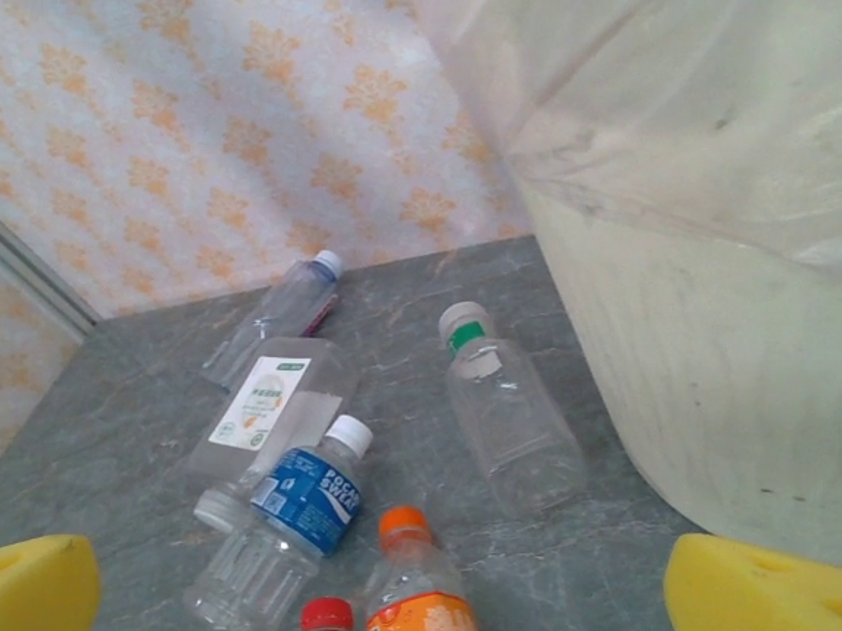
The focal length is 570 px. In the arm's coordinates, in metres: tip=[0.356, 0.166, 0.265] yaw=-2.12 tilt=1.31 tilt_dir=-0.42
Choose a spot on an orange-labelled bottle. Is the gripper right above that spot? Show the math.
Orange-labelled bottle: at (426, 628)
Spot straight below the gripper: below the image
Error right in the image ≈ -0.068 m
Error up in the image ≈ 0.067 m
Image right, in the arm's axes = (cos(yaw), sin(yaw)) = (cos(-2.12), sin(-2.12)) = (-0.522, -0.853)
Image up, in the arm's axes = (-sin(yaw), cos(yaw)) = (0.853, -0.522)
Move = error right × image right + error up × image up = -0.068 × (-0.522, -0.853) + 0.067 × (0.853, -0.522) = (0.093, 0.023) m
Goal = tip + move = (0.356, 0.166) + (0.093, 0.023) = (0.449, 0.189) m
Length of the move = √(0.093² + 0.023²) = 0.096 m
Lined up (within 0.02 m)? 0.096 ≥ 0.02, so no
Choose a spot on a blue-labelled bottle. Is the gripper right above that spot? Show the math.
Blue-labelled bottle: at (300, 507)
Spot straight below the gripper: below the image
Error right in the image ≈ -0.145 m
Error up in the image ≈ 0.151 m
Image right, in the arm's axes = (cos(yaw), sin(yaw)) = (cos(-2.12), sin(-2.12)) = (-0.522, -0.853)
Image up, in the arm's axes = (-sin(yaw), cos(yaw)) = (0.853, -0.522)
Move = error right × image right + error up × image up = -0.145 × (-0.522, -0.853) + 0.151 × (0.853, -0.522) = (0.204, 0.045) m
Goal = tip + move = (0.356, 0.166) + (0.204, 0.045) = (0.560, 0.211) m
Length of the move = √(0.204² + 0.045²) = 0.209 m
Lined up (within 0.02 m)? 0.209 ≥ 0.02, so no
